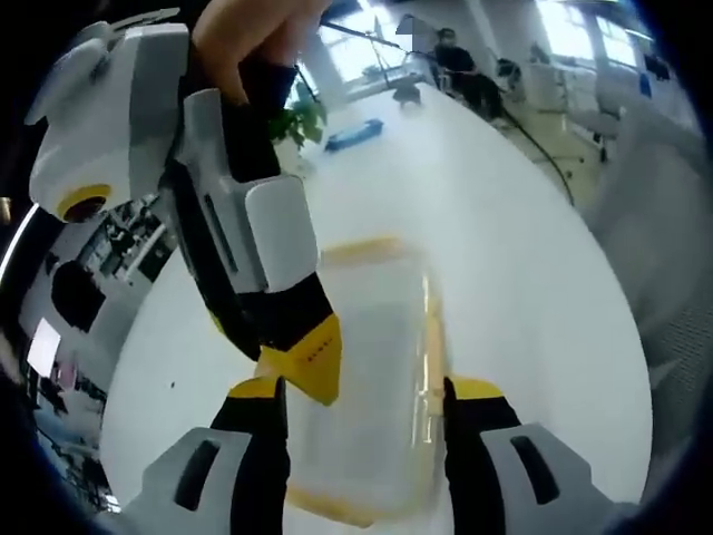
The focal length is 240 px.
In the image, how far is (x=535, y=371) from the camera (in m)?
0.127

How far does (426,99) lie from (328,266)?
34.88 inches

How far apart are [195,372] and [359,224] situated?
328mm

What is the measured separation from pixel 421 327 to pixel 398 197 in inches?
8.21

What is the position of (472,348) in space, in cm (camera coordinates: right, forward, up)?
(8.5, 16.3, -6.3)

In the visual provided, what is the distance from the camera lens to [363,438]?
0.146m

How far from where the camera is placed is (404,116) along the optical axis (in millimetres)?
659

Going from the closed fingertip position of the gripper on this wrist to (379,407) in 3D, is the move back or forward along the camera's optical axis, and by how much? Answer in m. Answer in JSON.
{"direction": "forward", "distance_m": 0.035}

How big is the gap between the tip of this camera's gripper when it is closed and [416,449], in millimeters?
87

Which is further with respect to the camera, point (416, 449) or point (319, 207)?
point (319, 207)

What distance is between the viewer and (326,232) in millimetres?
345

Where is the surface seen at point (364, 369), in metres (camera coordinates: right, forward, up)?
(0.001, 0.187, -0.086)

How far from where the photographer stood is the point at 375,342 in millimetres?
200

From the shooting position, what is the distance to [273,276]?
61 millimetres

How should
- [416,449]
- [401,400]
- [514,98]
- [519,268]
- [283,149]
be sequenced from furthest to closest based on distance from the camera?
[514,98] → [283,149] → [519,268] → [401,400] → [416,449]

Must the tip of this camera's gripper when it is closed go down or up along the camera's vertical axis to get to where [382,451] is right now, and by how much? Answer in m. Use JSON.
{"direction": "down", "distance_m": 0.084}

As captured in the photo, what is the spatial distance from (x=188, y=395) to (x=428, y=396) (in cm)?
32.1

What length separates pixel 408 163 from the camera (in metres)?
0.402

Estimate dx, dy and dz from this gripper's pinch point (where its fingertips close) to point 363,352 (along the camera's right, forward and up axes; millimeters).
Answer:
(3, 73, -24)

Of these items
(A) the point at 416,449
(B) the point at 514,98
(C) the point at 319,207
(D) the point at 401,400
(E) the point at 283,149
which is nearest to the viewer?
(A) the point at 416,449

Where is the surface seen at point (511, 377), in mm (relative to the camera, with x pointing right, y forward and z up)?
(108, 134, -80)

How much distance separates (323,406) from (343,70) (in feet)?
14.154

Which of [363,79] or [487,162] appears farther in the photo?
[363,79]

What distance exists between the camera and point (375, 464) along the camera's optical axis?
12.8 cm

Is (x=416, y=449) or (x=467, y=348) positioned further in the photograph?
(x=467, y=348)

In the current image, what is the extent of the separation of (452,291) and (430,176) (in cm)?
21.8

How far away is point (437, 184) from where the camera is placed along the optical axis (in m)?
0.322
